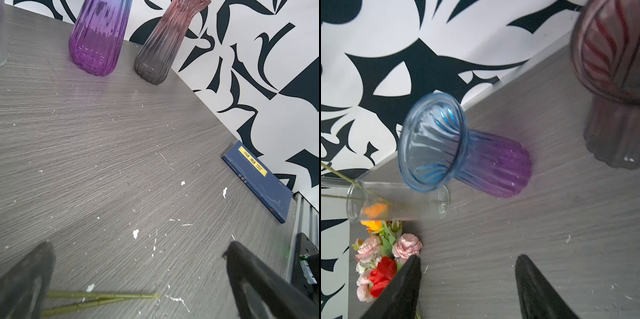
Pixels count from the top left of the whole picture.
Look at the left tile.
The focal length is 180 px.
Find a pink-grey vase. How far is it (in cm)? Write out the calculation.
Pixel: (166, 43)
Opposite edges: (155, 26), (182, 41)
Span in the image = √((182 − 155)² + (41 − 26)²) = 31 px
Physical span ≈ 7.7 cm
Depth = focal length × physical span ÷ span in the image = 180 × 7.7 ÷ 31 = 44.7 cm
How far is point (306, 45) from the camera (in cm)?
49.7
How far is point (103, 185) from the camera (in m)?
0.240
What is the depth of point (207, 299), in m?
0.215
